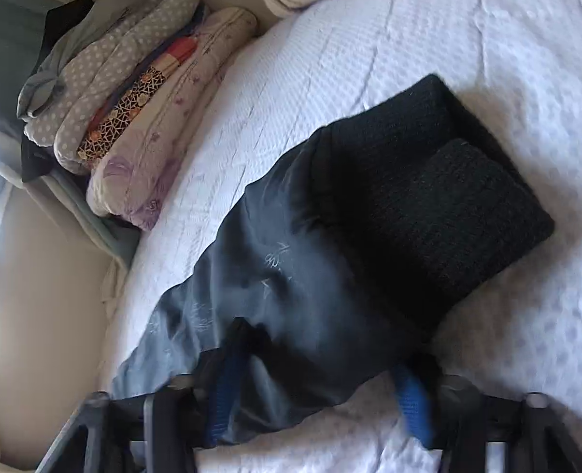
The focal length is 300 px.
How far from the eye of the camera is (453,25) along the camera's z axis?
137 millimetres

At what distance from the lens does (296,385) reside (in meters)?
0.095

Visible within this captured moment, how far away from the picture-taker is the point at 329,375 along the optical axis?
0.090 metres

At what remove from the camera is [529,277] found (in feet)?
0.261

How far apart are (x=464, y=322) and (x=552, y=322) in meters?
0.035

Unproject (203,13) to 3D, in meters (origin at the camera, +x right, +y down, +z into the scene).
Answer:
(-0.238, -0.580, 0.594)

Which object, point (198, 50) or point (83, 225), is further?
point (83, 225)

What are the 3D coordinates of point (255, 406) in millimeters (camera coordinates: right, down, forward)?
(-15, 68, 105)

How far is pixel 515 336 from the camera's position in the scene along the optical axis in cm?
7.7

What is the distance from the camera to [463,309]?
9.6 cm

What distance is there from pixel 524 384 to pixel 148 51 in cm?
78.8

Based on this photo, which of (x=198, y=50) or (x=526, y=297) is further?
(x=198, y=50)

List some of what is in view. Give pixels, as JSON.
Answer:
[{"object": "sleeve", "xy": [268, 268]}]

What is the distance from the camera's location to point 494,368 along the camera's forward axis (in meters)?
0.078

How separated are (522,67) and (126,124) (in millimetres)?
654

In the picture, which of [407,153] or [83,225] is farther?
[83,225]

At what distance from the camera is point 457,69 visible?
12.7 cm

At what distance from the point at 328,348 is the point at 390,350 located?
1.9 cm
